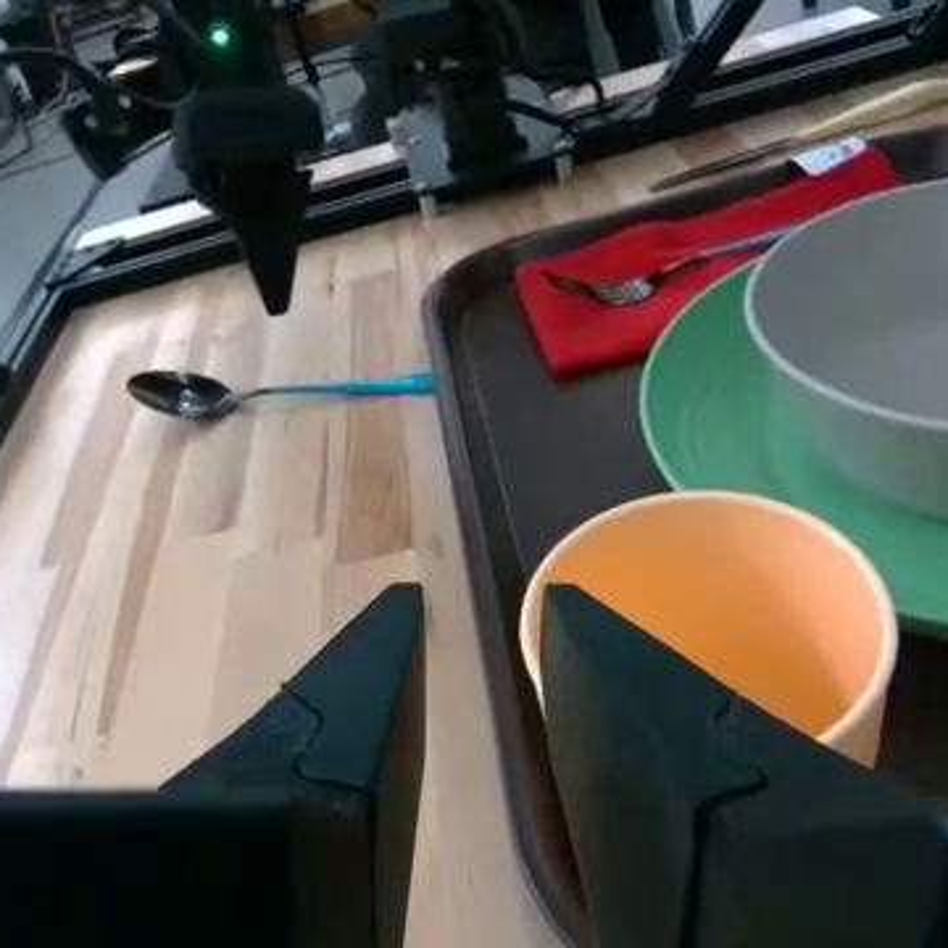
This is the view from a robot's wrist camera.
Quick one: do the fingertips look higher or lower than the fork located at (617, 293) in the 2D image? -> lower
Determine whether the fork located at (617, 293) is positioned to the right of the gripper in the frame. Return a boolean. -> true
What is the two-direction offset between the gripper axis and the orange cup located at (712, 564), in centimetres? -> right by 7.4 cm, down by 5.0 cm
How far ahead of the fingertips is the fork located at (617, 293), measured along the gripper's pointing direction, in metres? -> 0.398 m
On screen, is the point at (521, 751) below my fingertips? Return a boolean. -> true
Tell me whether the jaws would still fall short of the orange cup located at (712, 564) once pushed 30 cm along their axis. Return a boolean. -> false
